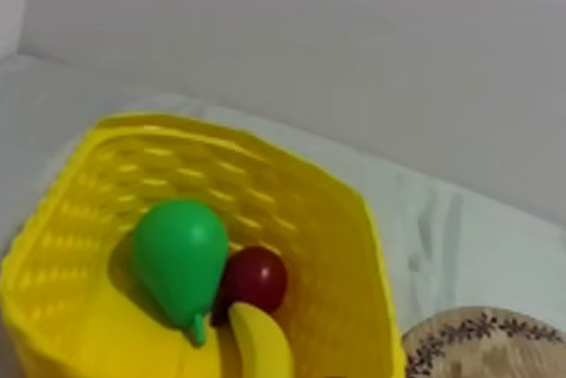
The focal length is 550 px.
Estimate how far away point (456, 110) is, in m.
0.609
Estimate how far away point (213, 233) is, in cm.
33.5
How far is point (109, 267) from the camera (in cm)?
34.9
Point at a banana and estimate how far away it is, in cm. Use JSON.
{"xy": [258, 334], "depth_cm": 33.4}
